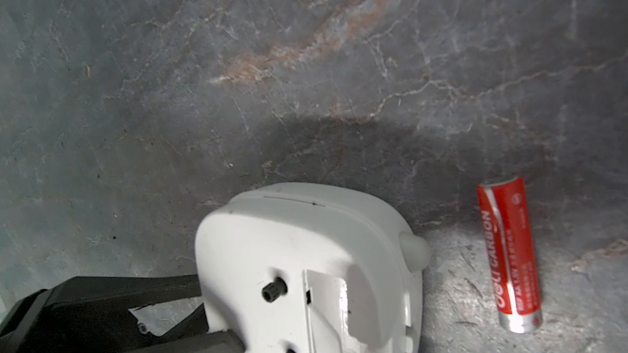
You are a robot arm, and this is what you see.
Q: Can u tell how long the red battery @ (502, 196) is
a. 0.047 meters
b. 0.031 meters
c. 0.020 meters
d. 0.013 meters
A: a
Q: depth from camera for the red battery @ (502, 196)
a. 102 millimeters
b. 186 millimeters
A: a
